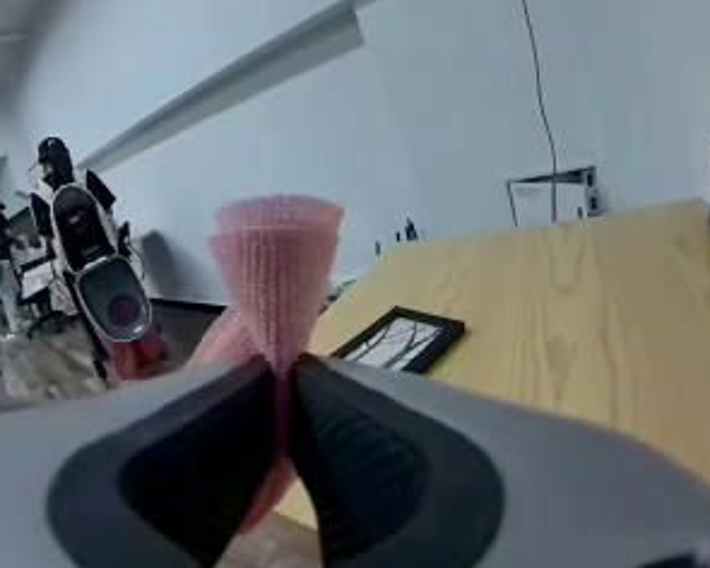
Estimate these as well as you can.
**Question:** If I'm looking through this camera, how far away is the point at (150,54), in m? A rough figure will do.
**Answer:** 1.58

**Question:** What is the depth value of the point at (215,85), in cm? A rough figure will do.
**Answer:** 162

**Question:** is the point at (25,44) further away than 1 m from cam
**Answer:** yes

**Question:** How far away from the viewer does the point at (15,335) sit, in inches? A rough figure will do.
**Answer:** 120

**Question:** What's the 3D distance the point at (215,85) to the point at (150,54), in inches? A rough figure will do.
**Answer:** 20

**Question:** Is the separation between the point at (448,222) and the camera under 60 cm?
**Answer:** no

